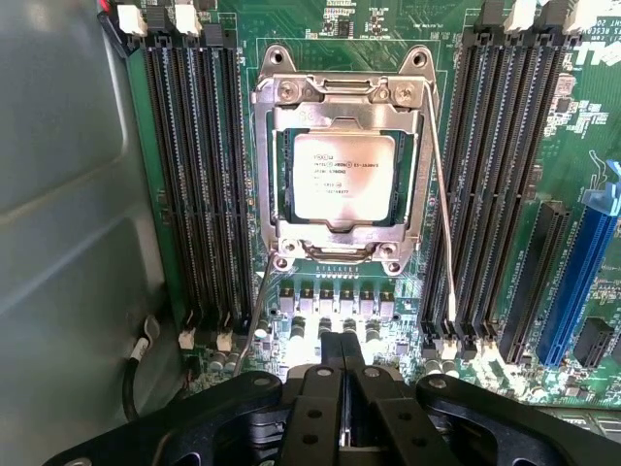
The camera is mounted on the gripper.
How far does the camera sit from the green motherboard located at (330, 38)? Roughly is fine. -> 15 centimeters.
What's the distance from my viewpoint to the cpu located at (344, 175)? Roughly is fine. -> 16 centimeters.
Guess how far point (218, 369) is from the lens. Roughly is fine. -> 22 centimeters.
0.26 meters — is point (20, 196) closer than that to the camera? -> Yes.
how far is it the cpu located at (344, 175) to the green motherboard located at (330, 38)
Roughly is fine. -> 5 centimeters.
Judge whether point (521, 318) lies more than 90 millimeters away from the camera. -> Yes.
